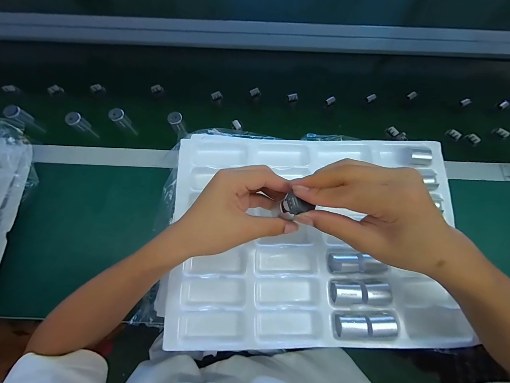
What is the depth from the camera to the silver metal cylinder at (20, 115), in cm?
50.6
